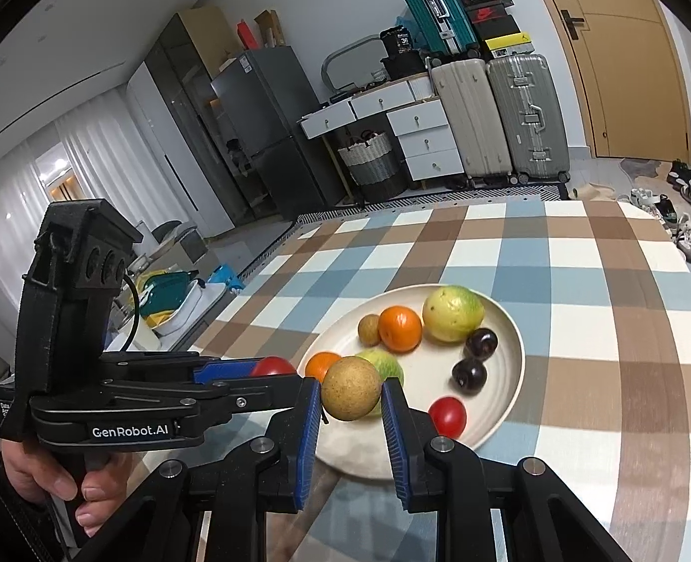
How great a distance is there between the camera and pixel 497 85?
1225 mm

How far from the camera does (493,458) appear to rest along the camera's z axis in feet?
0.532

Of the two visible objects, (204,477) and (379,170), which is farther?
(379,170)

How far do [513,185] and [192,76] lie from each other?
2.779 m

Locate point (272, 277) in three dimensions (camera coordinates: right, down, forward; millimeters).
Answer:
(-135, -8, 555)

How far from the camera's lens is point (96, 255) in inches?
4.38

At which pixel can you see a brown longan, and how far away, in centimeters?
[351,389], 11.4 centimeters

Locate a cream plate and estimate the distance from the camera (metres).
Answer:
[505, 392], 0.190 metres

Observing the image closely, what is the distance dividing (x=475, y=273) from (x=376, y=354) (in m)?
0.180

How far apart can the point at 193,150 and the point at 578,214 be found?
329.5cm

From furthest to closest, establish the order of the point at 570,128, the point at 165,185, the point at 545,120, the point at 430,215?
the point at 165,185
the point at 570,128
the point at 545,120
the point at 430,215

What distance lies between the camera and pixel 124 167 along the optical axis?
2728mm

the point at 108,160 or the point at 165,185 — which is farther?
the point at 165,185

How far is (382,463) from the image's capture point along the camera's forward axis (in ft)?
0.615

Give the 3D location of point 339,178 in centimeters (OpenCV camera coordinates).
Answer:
(-5.3, -82.3, 236.1)

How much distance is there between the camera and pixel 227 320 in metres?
0.489

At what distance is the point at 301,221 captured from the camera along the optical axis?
95.42 inches

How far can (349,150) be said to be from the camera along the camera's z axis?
1.913 meters

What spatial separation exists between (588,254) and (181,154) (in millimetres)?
3561

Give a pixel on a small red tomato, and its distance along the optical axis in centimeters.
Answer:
(446, 414), 17.7 centimeters
